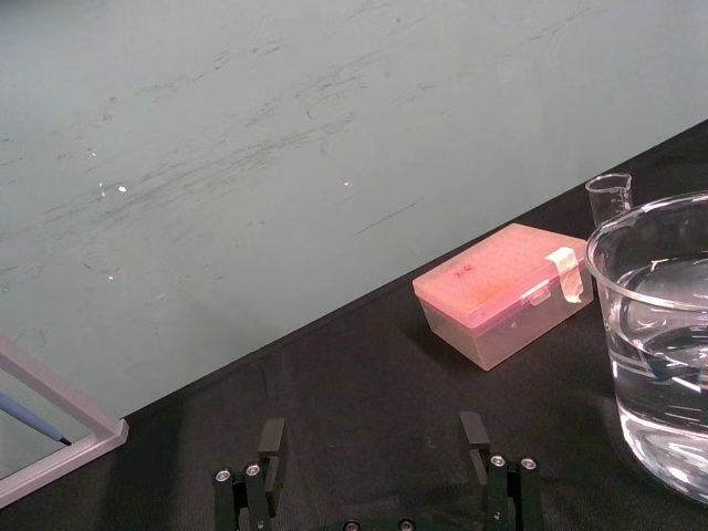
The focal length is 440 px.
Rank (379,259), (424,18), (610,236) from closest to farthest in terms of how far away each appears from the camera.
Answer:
(610,236)
(424,18)
(379,259)

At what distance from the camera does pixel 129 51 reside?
1.699 ft

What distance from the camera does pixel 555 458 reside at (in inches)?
9.22

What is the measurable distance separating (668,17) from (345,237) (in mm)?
678

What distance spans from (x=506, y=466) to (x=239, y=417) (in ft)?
0.90

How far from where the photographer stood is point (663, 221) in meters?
0.21

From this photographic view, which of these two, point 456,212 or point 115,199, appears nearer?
point 115,199

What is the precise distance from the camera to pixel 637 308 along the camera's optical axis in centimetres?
16.7

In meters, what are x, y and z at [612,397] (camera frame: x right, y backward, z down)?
(0.149, -0.255, 0.077)

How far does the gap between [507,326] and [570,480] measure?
0.10 meters

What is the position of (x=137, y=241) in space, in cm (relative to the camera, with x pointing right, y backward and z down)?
(-30.3, -60.1, -3.3)

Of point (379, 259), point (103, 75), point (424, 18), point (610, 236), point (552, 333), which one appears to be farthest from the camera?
point (379, 259)

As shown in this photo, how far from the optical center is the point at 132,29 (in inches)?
20.13

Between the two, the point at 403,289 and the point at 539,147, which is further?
the point at 539,147

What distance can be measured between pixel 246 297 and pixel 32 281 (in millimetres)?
281

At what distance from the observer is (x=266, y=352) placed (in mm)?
427

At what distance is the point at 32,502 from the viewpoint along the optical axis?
0.36m

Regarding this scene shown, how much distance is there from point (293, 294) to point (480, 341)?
0.47m

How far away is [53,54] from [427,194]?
20.93 inches

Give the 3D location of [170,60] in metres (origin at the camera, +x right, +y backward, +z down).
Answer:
(-0.230, -0.537, -0.254)

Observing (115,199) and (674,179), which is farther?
(115,199)

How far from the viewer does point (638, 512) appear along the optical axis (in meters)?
0.20

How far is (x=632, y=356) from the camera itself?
184 mm
